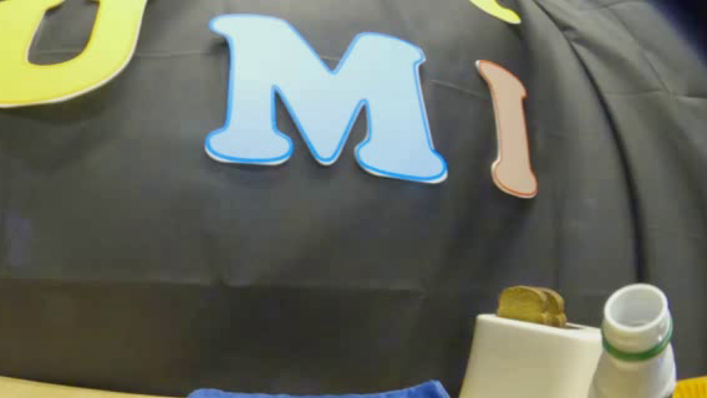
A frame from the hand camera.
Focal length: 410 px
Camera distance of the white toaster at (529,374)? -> 496 mm
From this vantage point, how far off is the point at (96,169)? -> 542 mm
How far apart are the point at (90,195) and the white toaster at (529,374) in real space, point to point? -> 731 mm
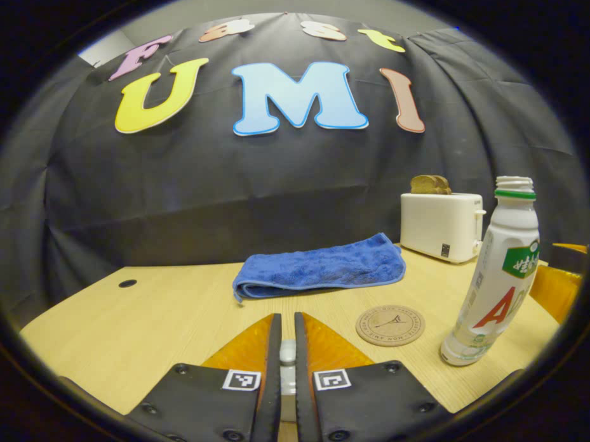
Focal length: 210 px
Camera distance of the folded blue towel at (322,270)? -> 397 mm
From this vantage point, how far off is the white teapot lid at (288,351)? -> 84 mm
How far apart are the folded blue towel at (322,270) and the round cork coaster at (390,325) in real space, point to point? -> 197 mm
